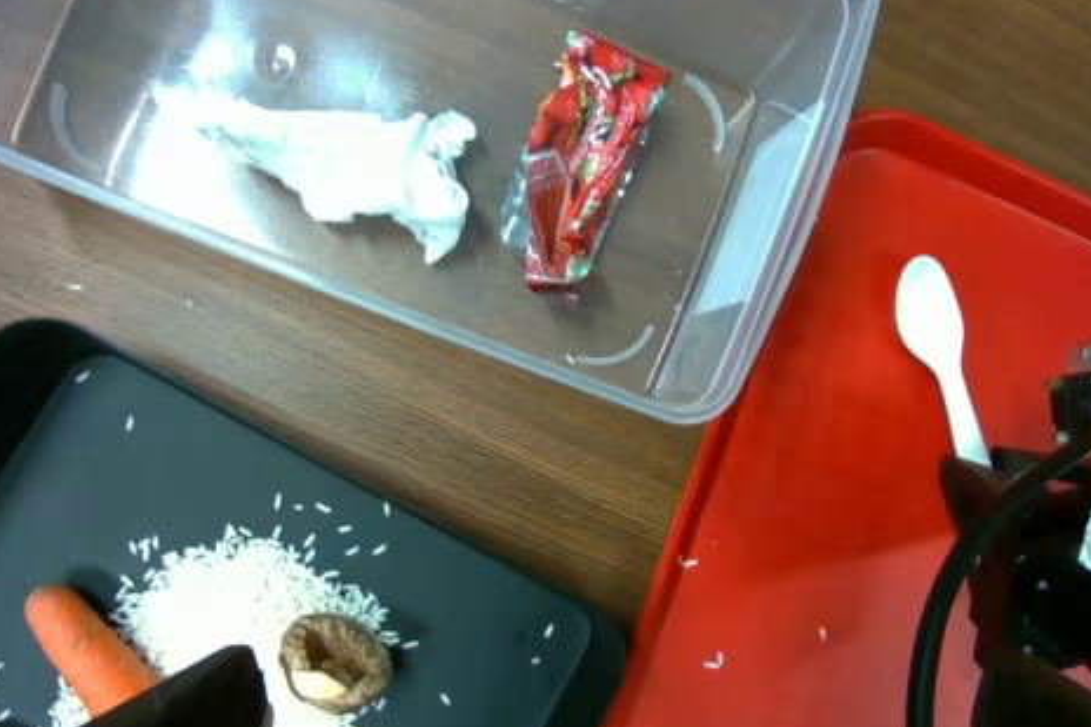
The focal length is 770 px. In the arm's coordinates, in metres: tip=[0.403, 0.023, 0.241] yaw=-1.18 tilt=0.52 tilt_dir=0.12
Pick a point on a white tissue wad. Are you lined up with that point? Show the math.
White tissue wad: pixel (356, 163)
Where the gripper would land: (539, 516)
Gap right in the picture ≈ -0.076 m
Gap up in the picture ≈ 0.142 m
Picture right, in the arm's axes = (cos(yaw), sin(yaw)) = (cos(-1.18), sin(-1.18)) = (0.381, -0.925)
Picture up, in the arm's axes = (-sin(yaw), cos(yaw)) = (0.925, 0.381)
Move = gap right × picture right + gap up × picture up = -0.076 × (0.381, -0.925) + 0.142 × (0.925, 0.381) = (0.102, 0.124) m
Goal = tip + move = (0.403, 0.023) + (0.102, 0.124) = (0.505, 0.147) m
Distance to move = √(0.102² + 0.124²) = 0.161 m
Lined up (within 0.02 m)? 0.161 ≥ 0.02, so no
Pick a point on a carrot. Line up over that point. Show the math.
Carrot: pixel (83, 659)
Where the gripper would land: (539, 516)
Gap right in the picture ≈ -0.174 m
Gap up in the picture ≈ -0.054 m
Picture right, in the arm's axes = (cos(yaw), sin(yaw)) = (cos(-1.18), sin(-1.18)) = (0.381, -0.925)
Picture up, in the arm's axes = (-sin(yaw), cos(yaw)) = (0.925, 0.381)
Move = gap right × picture right + gap up × picture up = -0.174 × (0.381, -0.925) + (-0.054) × (0.925, 0.381) = (-0.116, 0.140) m
Goal = tip + move = (0.403, 0.023) + (-0.116, 0.140) = (0.287, 0.163) m
Distance to move = √((-0.116)² + 0.140²) = 0.182 m
Lined up to begin with (within 0.02 m)? 0.182 ≥ 0.02, so no
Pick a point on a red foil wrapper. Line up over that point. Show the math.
Red foil wrapper: pixel (593, 156)
Where the gripper would land: (539, 516)
Gap right in the picture ≈ 0.020 m
Gap up in the picture ≈ 0.155 m
Picture right, in the arm's axes = (cos(yaw), sin(yaw)) = (cos(-1.18), sin(-1.18)) = (0.381, -0.925)
Picture up, in the arm's axes = (-sin(yaw), cos(yaw)) = (0.925, 0.381)
Move = gap right × picture right + gap up × picture up = 0.020 × (0.381, -0.925) + 0.155 × (0.925, 0.381) = (0.151, 0.041) m
Goal = tip + move = (0.403, 0.023) + (0.151, 0.041) = (0.554, 0.064) m
Distance to move = √(0.151² + 0.041²) = 0.156 m
Lined up to begin with (within 0.02 m)? 0.156 ≥ 0.02, so no
